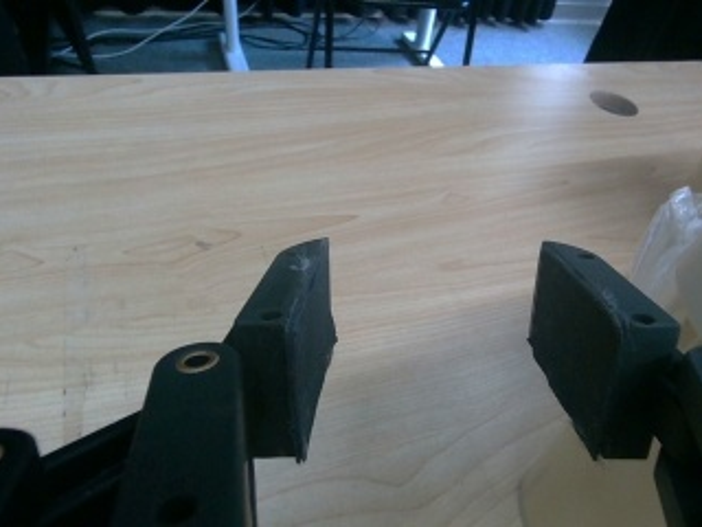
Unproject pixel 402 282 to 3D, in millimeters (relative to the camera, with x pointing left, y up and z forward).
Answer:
(-30, -11, 271)

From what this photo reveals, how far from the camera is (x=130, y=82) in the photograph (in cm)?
38.4

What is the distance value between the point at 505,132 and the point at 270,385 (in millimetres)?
371

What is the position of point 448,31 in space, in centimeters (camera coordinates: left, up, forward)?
(-43.7, 103.4, 209.3)

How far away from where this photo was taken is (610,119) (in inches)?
17.04

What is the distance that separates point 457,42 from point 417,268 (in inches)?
79.92

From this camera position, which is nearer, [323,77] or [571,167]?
[571,167]

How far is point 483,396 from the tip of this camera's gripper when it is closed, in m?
0.135

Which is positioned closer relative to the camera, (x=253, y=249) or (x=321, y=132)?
(x=253, y=249)

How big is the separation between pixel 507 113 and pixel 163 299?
329 mm

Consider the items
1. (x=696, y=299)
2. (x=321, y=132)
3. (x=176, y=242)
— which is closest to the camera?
(x=696, y=299)

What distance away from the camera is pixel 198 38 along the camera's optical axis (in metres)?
1.812

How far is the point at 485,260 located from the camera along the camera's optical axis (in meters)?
0.289

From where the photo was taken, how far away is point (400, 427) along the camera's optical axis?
21.3 cm

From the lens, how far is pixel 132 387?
0.215m

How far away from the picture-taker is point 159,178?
310 mm

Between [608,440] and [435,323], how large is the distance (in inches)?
6.94

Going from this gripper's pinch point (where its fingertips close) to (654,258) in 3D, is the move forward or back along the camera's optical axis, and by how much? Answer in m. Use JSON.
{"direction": "forward", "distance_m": 0.037}

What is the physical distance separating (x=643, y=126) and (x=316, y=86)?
0.311 metres

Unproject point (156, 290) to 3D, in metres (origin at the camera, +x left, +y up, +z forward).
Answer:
(0.098, -0.014, 0.251)

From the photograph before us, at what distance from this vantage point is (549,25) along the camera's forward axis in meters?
2.346

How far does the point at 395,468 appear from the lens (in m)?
0.200

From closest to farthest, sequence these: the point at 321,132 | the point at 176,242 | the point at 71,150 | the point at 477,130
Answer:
the point at 176,242, the point at 71,150, the point at 321,132, the point at 477,130

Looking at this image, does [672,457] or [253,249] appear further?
[253,249]

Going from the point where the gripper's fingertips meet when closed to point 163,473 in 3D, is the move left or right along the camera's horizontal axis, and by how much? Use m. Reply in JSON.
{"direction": "left", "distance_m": 0.039}

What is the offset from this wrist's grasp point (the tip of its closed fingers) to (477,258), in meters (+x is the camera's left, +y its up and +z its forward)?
(-0.059, 0.011, 0.177)

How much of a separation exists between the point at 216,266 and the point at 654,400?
9.02 inches
